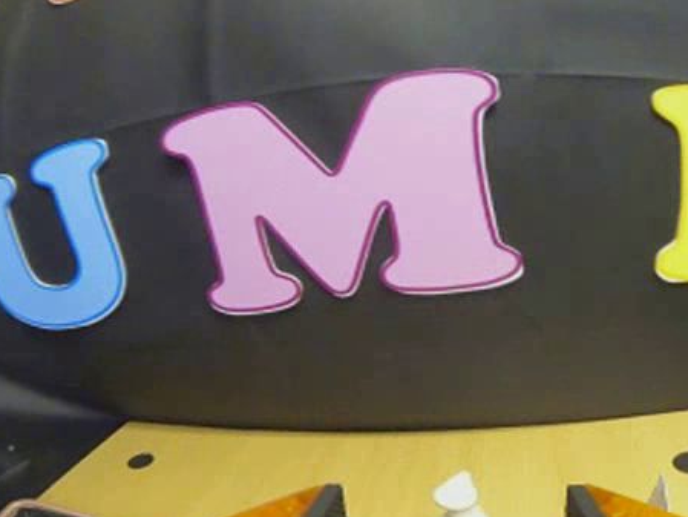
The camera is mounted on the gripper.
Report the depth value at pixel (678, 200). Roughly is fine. Its depth is about 41 centimeters.
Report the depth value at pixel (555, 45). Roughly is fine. Its depth is about 39 centimeters.
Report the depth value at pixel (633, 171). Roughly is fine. Its depth is about 42 centimeters.
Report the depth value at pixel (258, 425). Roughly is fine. Its depth is about 69 centimeters.
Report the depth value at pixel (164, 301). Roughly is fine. Its depth is about 61 centimeters.
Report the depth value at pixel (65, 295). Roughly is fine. Its depth is about 65 centimeters.
